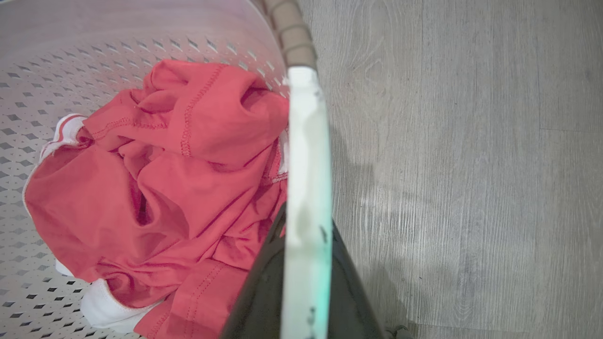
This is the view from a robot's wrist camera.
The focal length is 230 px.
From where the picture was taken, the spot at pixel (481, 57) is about 35.7 cm away.
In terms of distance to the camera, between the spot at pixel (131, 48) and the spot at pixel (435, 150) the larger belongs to the spot at pixel (435, 150).
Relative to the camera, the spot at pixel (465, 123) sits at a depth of 35.1 cm.
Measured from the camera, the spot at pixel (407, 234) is 34.3 cm away.
